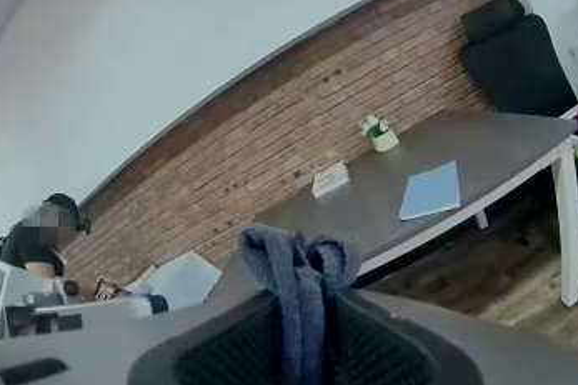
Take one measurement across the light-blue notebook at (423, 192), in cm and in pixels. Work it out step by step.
Physical size ≈ 14.6 cm
Opposite edges: (403, 197), (459, 184)
Apparent size = sqrt((459 - 403)^2 + (197 - 184)^2) = 57 px
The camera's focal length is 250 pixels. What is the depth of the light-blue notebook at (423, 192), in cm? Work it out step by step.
Distance from the camera = focal length * physical size / apparent size = 250 * 14.6 / 57 = 64.0 cm
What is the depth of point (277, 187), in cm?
137.9
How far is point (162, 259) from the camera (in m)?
1.54
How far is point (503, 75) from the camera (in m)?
1.00
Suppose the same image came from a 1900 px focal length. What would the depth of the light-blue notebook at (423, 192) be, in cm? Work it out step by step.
Distance from the camera = focal length * physical size / apparent size = 1900 * 14.6 / 57 = 486.7 cm
